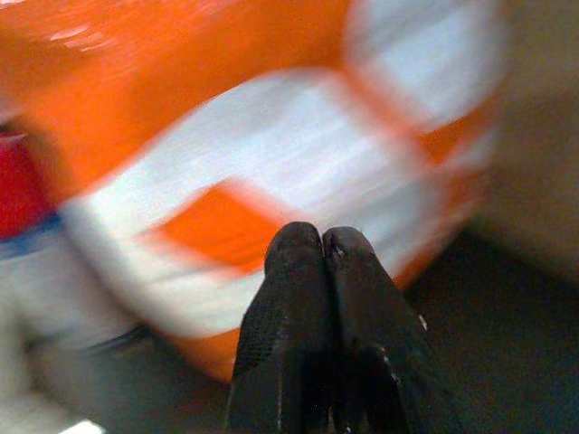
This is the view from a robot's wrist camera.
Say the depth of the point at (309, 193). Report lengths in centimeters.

21.1

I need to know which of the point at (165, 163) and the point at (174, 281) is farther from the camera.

point at (174, 281)

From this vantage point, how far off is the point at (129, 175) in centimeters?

16.9

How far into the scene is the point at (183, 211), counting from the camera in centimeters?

18.4

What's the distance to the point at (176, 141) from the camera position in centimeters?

16.8

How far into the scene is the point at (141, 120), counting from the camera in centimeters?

15.8

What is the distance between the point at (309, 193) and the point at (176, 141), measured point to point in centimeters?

7.9

